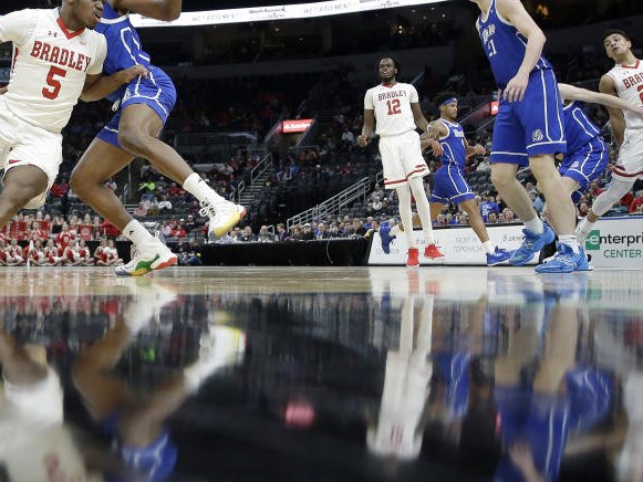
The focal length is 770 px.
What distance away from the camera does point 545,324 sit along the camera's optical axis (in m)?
1.10

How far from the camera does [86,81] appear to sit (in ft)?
12.5

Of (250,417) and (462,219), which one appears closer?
(250,417)

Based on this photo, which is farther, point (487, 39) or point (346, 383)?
point (487, 39)

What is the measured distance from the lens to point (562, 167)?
19.6ft

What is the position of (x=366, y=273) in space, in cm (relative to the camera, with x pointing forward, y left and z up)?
(426, -25, -18)

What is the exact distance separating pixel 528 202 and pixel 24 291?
3.23 metres

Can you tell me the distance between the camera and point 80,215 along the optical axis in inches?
763

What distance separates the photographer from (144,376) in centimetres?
60

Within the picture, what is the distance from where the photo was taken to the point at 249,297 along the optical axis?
1778 millimetres

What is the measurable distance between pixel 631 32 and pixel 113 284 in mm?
23661

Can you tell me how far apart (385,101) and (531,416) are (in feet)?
21.8

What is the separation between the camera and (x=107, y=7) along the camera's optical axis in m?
3.85

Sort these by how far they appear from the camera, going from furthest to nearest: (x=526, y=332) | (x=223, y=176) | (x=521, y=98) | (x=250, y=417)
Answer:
(x=223, y=176)
(x=521, y=98)
(x=526, y=332)
(x=250, y=417)

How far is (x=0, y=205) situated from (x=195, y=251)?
38.1 ft

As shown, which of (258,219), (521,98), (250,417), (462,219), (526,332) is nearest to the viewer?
(250,417)

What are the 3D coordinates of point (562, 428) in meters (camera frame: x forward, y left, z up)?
(0.42, -0.13, -0.10)

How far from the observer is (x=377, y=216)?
15449mm

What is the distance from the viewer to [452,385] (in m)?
0.57

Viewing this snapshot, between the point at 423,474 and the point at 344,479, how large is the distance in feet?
0.11

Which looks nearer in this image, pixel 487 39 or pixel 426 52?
pixel 487 39

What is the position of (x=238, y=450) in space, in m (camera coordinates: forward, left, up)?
(0.37, 0.04, -0.10)

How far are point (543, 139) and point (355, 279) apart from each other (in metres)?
1.51
